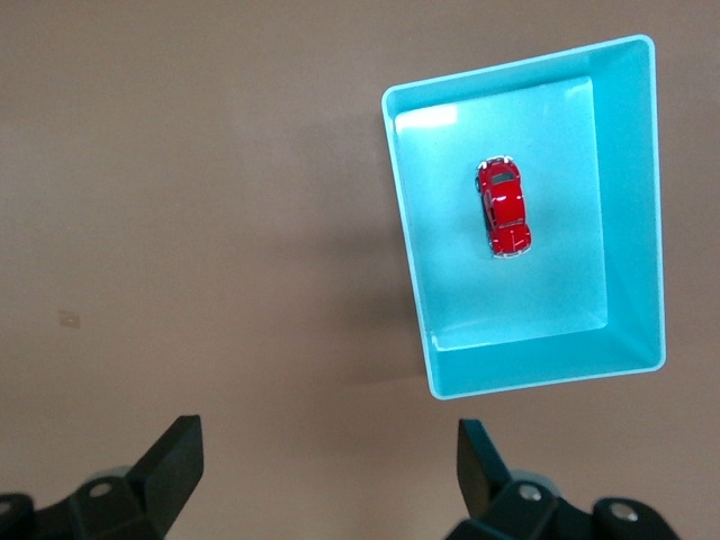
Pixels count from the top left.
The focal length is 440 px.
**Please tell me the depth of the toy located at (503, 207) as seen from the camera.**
roughly 18.6in

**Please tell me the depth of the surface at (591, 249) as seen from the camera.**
roughly 20.3in

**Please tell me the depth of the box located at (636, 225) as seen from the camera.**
roughly 17.4in

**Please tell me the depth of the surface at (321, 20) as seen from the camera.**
roughly 18.8in

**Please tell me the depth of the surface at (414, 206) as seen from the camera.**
roughly 20.4in

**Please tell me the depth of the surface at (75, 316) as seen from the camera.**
roughly 22.8in

